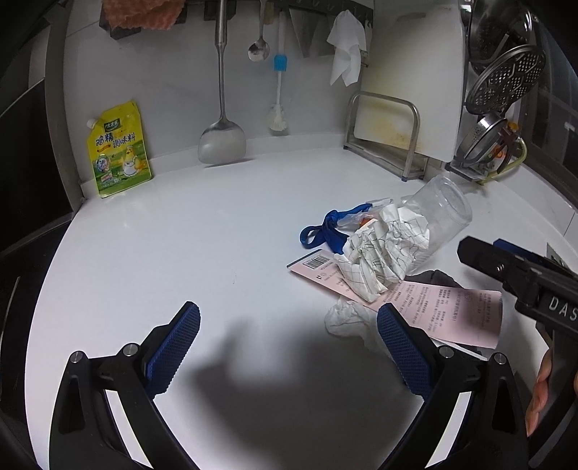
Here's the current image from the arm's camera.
Is the spot at [165, 370] farther from the camera than the spot at [230, 307], or is it the other way around?
The spot at [230, 307]
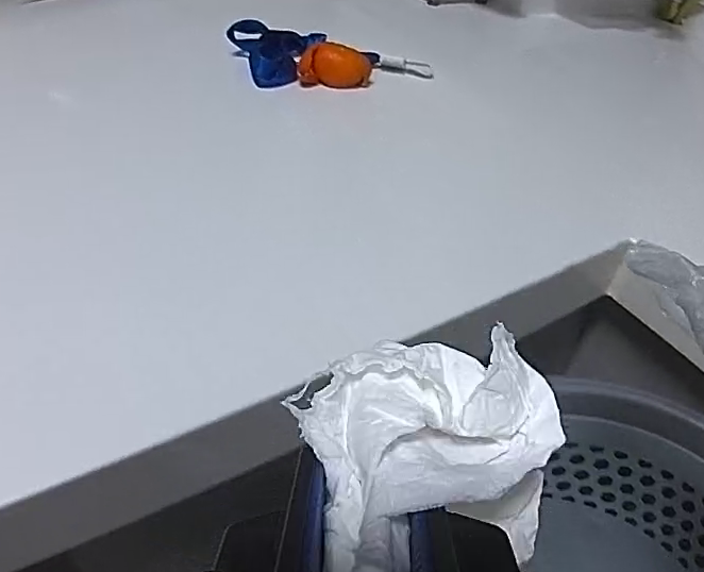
Is the spot at [247, 330] farther from the camera than the spot at [349, 483], or is it the other way around?
The spot at [247, 330]
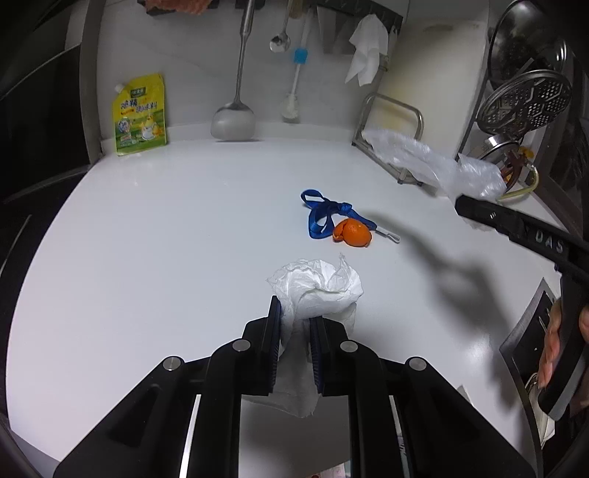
Is the spot at [323, 352] farther from the camera than the spot at [316, 226], or is it the other way around?
The spot at [316, 226]
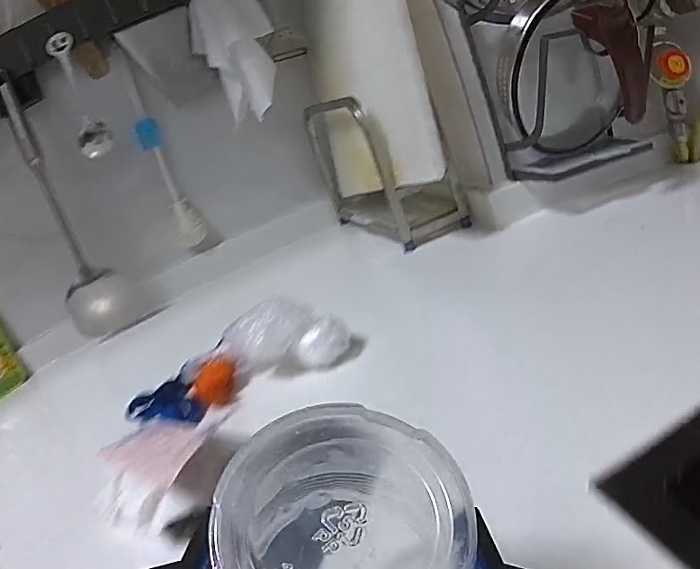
Is the spot at [179, 316] farther from the camera than the spot at [268, 248], or is it the other way around?
The spot at [268, 248]
